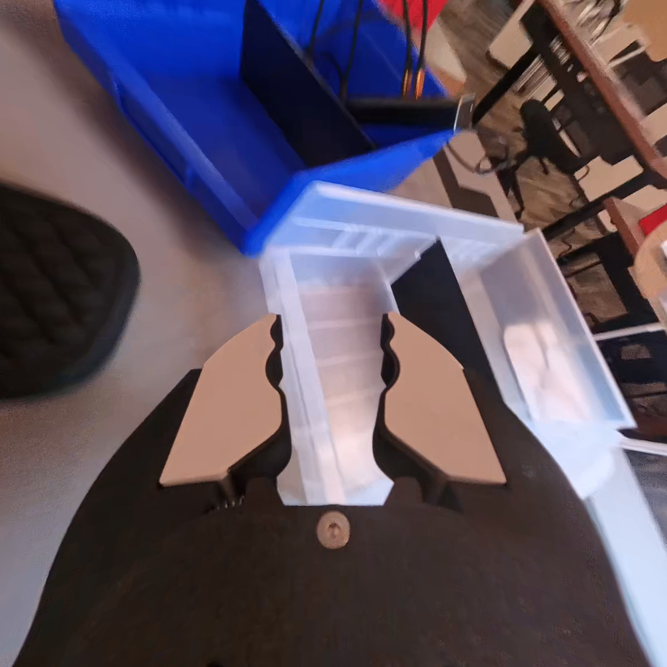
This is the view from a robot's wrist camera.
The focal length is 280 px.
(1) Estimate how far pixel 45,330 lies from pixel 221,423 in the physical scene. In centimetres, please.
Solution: 14.8 cm
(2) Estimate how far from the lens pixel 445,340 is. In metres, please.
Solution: 0.256 m
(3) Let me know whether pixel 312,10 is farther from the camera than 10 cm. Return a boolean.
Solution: True
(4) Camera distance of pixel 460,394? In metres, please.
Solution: 0.083 m
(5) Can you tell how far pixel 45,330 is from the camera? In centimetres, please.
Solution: 15.0 cm
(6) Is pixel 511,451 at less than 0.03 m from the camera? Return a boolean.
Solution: False
